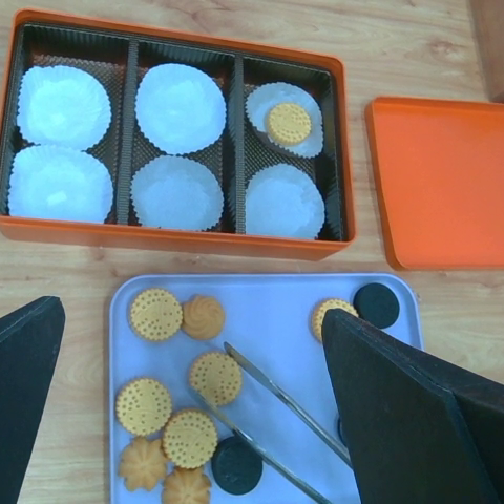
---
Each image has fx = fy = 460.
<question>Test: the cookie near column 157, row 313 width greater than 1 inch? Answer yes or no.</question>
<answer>Yes.</answer>
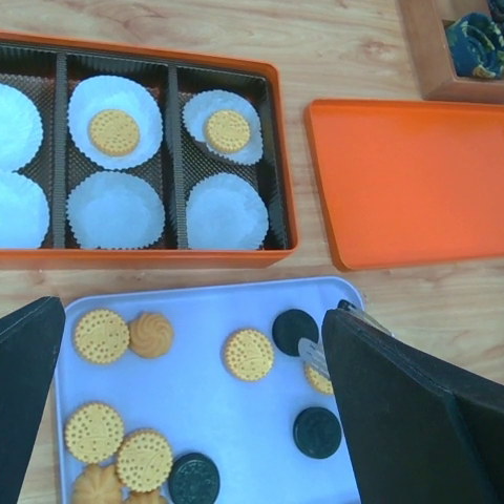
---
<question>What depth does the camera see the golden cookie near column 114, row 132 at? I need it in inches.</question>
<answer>From the lens, the golden cookie near column 114, row 132 is about 17.2 inches away.</answer>
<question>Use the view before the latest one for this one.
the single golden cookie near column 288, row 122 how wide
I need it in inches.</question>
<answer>The estimated width of the single golden cookie near column 288, row 122 is 1.8 inches.</answer>
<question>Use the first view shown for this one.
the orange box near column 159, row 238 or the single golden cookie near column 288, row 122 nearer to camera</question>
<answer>Depth-wise, of the orange box near column 159, row 238 and the single golden cookie near column 288, row 122, the nearer is the orange box.</answer>
